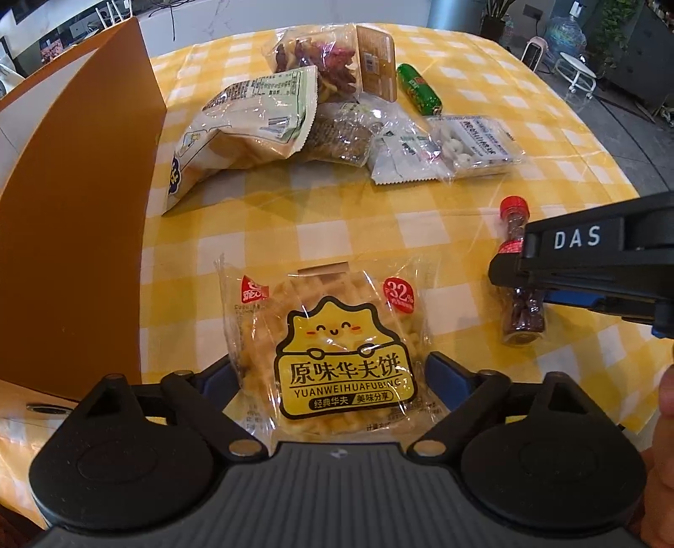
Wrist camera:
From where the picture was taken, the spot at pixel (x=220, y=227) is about 0.189 m away.
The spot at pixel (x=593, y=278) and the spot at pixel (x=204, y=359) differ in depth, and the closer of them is the spot at pixel (x=593, y=278).
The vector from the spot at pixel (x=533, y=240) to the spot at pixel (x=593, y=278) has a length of 0.027 m.
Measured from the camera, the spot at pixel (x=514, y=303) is 0.151 m away.
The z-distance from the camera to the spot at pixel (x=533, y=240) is 0.095 m.
